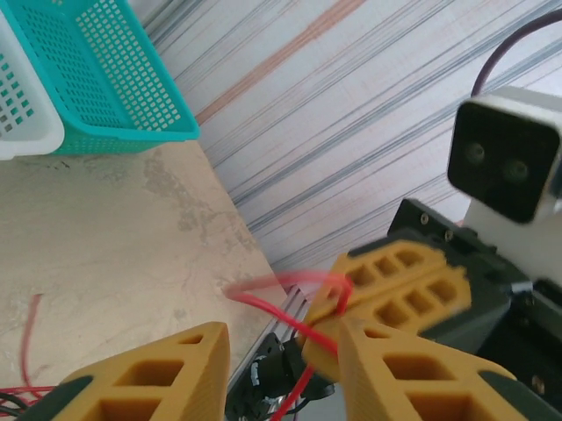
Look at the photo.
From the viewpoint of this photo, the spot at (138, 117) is 592 millimeters away.
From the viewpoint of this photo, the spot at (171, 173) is 639 millimeters away.
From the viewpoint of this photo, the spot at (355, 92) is 732 millimeters away.
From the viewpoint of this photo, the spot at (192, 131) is 574 millimeters away.
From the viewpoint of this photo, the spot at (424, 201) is 730 millimeters away.
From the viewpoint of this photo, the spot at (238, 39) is 786 millimeters away.
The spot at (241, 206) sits 858 millimeters from the camera.
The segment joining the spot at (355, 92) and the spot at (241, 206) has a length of 377 millimeters.
